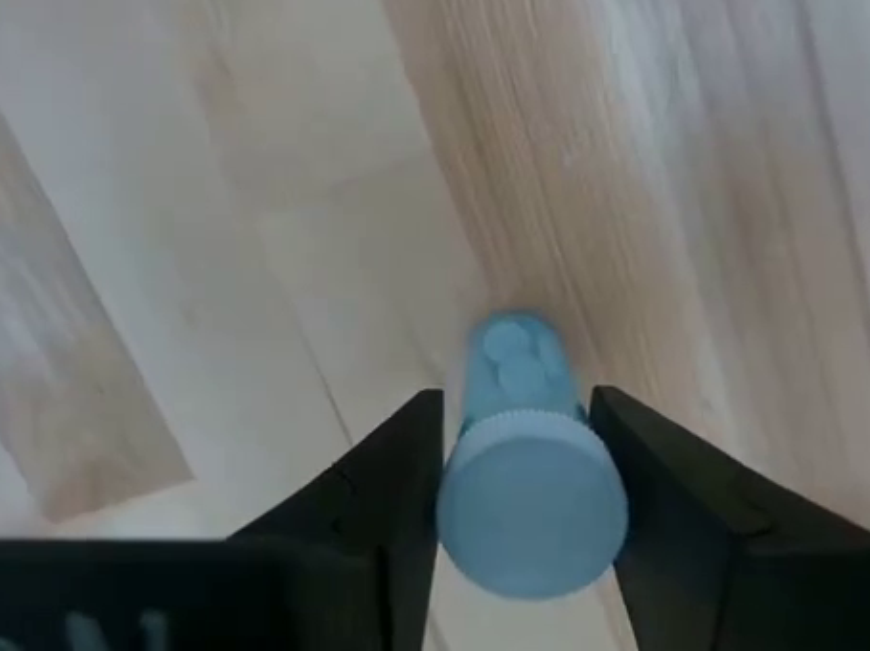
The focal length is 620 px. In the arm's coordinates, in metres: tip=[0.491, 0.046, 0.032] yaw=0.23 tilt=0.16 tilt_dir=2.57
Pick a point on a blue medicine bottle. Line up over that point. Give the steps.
Blue medicine bottle: pixel (512, 376)
Going straight down, the gripper lands at: (514, 415)
Error right in the picture ≈ 0.000 m
Error up in the picture ≈ 0.007 m
Picture right, in the arm's axes = (cos(yaw), sin(yaw)) = (cos(0.23), sin(0.23)) = (0.974, 0.228)
Picture up, in the arm's axes = (-sin(yaw), cos(yaw)) = (-0.228, 0.974)
Move = error right × picture right + error up × picture up = 0.000 × (0.974, 0.228) + 0.007 × (-0.228, 0.974) = (-0.002, 0.007) m
Target = tip + move = (0.491, 0.046) + (-0.002, 0.007) = (0.489, 0.053) m
Distance to move = √((-0.002)² + 0.007²) = 0.007 m
Lined up already (within 0.02 m)? 0.007 < 0.02, so yes
